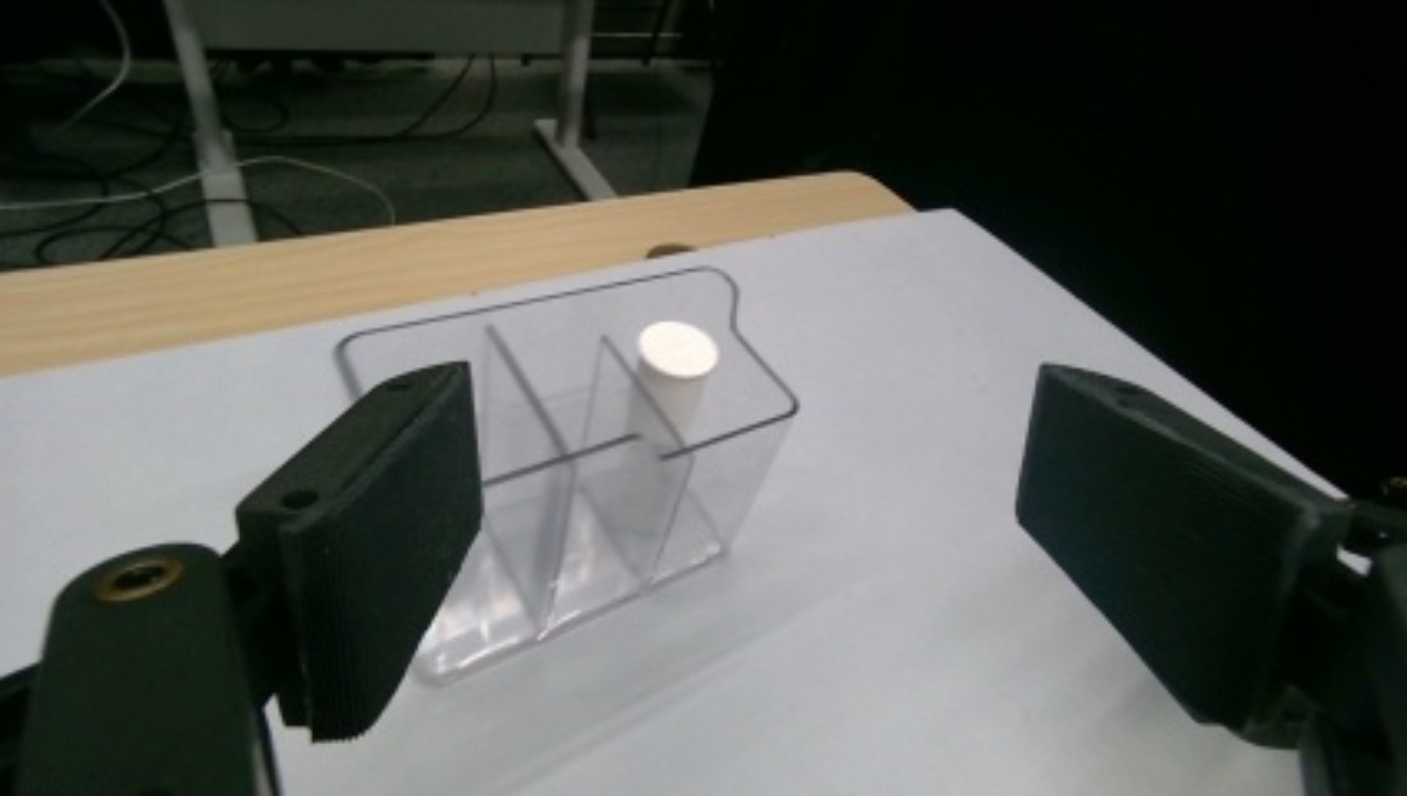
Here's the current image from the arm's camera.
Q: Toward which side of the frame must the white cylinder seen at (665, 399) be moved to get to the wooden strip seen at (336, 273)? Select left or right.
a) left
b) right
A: a
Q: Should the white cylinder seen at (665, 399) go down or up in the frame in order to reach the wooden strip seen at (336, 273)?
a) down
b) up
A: b
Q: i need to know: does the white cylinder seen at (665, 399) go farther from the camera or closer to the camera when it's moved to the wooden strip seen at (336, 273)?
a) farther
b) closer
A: a
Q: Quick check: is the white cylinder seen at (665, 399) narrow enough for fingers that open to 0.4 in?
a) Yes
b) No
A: b
